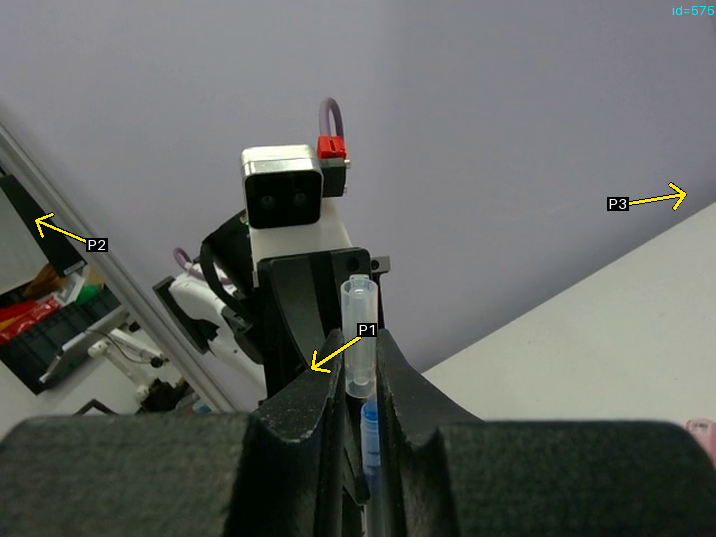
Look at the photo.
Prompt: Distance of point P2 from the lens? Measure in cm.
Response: about 93.0 cm

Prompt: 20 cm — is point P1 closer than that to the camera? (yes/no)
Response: yes

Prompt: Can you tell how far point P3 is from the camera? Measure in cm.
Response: about 77.6 cm

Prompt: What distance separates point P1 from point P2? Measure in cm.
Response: about 108.7 cm

